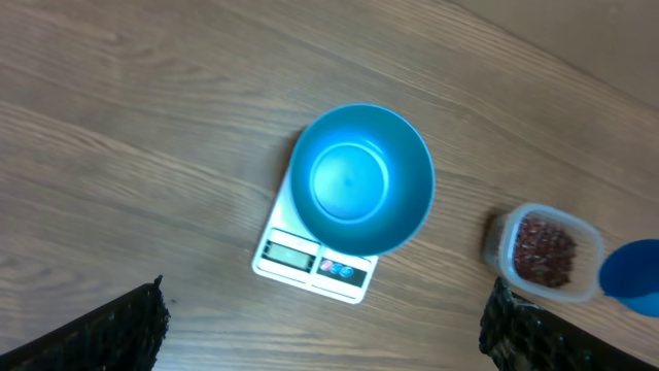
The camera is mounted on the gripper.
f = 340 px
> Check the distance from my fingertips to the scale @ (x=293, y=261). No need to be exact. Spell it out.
Thirteen inches
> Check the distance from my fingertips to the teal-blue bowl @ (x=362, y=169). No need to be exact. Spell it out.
Fourteen inches
